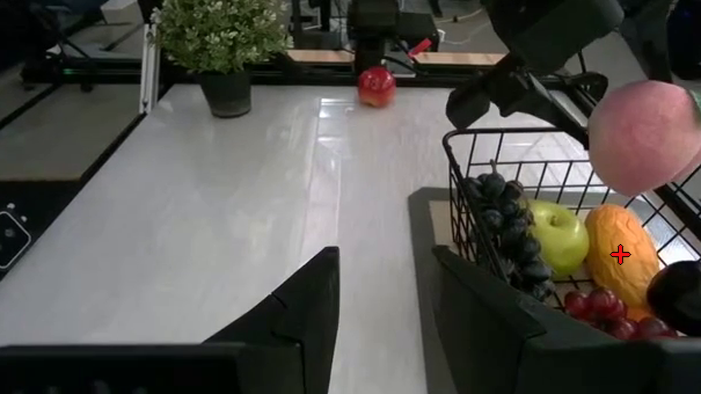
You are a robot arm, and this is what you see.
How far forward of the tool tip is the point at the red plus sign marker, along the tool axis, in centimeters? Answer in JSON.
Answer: {"estimate_cm": 18.9}
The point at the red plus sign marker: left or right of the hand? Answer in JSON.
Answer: {"estimate": "right"}
